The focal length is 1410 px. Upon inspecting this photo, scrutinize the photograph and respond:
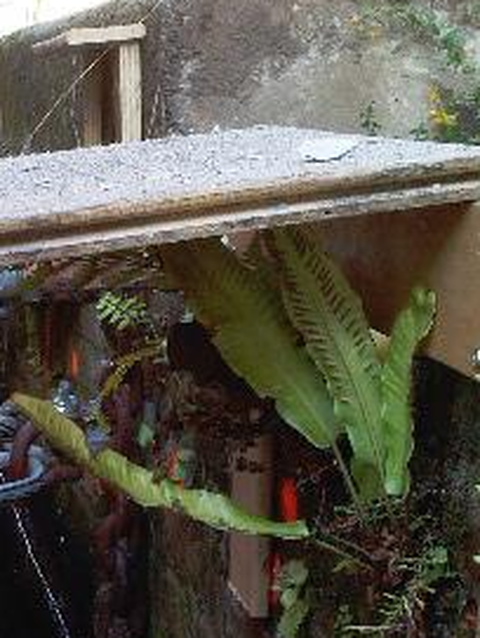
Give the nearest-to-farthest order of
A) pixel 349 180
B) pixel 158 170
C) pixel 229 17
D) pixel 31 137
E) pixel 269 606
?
pixel 349 180 → pixel 158 170 → pixel 269 606 → pixel 229 17 → pixel 31 137

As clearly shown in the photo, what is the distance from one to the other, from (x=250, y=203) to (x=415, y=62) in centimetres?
271

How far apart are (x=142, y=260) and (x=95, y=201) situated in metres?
1.17

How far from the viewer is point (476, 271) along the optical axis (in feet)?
7.76

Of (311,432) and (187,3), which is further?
(187,3)

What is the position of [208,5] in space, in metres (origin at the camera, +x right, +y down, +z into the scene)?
(-0.11, -0.98, 4.60)

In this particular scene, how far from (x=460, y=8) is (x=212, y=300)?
240 cm

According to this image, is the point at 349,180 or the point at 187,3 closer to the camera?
the point at 349,180

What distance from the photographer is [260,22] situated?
4.64 m

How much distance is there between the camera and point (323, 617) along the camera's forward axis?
10.5 feet

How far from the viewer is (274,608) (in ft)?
11.6

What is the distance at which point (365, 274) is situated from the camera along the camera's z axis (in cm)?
288

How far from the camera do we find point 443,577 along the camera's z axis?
2.54 metres

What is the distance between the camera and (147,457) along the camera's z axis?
444 cm

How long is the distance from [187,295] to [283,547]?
0.83 meters

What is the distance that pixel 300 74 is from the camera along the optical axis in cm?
469

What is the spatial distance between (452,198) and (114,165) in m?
0.85

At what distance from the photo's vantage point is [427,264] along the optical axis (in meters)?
2.58

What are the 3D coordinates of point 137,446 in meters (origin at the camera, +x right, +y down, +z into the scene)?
(-0.32, 0.40, 4.41)

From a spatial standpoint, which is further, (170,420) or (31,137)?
(31,137)

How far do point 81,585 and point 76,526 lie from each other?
15.8 inches

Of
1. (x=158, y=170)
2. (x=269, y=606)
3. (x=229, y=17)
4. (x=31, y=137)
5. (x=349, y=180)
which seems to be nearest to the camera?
(x=349, y=180)

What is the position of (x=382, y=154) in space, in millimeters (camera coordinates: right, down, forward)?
(250, -288, 2569)
